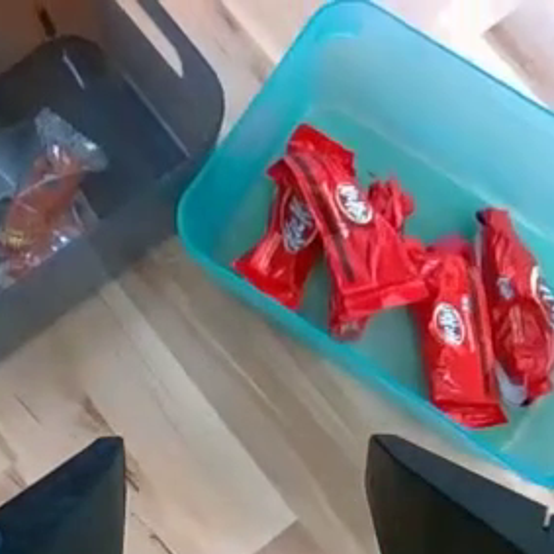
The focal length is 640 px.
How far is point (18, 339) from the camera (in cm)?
29.9
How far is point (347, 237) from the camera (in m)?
0.267
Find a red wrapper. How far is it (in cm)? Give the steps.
Location: (527, 325)
Edge pixels: (506, 211), (539, 396)
Size in pixels = √((539 − 506)² + (396 − 211)²) = 188 px
True size ≈ 8.7 cm
Depth = focal length × true size / size in pixels = 640 × 8.7 / 188 = 29.6 cm
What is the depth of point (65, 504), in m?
0.078
